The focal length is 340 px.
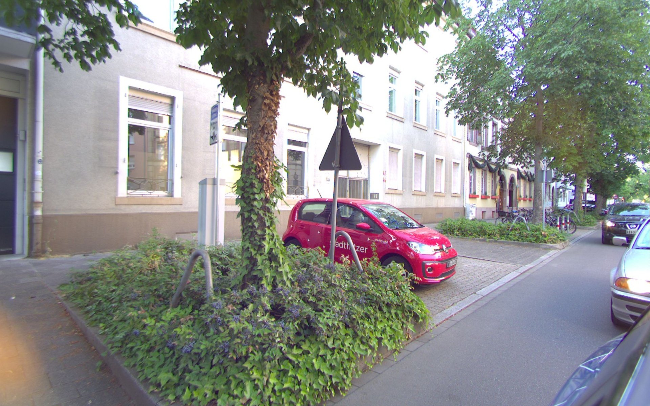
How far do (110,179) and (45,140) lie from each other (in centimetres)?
134

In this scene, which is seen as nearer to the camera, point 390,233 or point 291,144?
point 390,233

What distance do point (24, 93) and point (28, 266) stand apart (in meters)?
3.41

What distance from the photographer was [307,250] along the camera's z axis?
6.82 metres

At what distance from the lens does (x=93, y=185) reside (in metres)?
7.23

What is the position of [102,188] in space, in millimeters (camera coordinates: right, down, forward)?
(-4783, -229, 7358)

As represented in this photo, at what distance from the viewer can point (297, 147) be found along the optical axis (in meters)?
11.7

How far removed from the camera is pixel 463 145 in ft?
72.2

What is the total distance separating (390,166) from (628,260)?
12.1 meters

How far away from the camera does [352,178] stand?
14.7m

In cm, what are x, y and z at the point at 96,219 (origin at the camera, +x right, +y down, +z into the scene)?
(-482, 42, 723)

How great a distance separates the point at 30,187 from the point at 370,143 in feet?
40.1

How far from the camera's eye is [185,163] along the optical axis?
8645 millimetres

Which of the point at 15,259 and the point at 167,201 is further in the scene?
the point at 167,201

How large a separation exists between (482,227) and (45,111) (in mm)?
13559

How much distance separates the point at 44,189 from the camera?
21.8 feet

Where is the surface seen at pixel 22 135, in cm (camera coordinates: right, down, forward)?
(-579, -120, 653)

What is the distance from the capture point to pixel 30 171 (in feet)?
21.3

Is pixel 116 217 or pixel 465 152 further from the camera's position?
pixel 465 152

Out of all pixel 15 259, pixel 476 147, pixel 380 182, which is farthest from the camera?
pixel 476 147

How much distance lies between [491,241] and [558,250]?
6.33 ft

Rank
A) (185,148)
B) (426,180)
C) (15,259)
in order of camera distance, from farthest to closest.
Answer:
1. (426,180)
2. (185,148)
3. (15,259)

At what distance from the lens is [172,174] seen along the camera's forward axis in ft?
28.2
